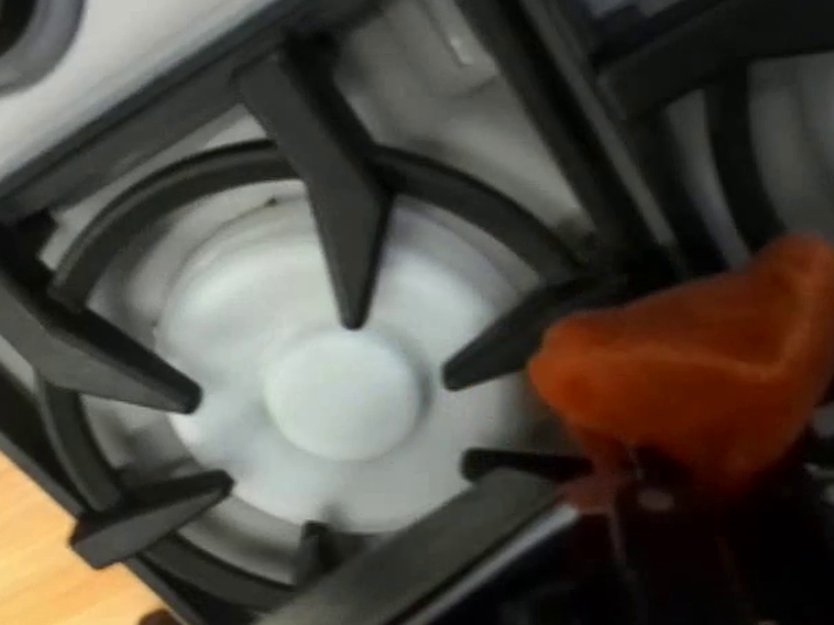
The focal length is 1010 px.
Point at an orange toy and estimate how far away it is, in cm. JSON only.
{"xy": [711, 366], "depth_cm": 13.0}
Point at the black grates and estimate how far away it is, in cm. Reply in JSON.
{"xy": [319, 186], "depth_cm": 15.9}
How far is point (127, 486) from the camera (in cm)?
20.6
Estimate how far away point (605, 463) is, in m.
0.140
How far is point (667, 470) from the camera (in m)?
0.137
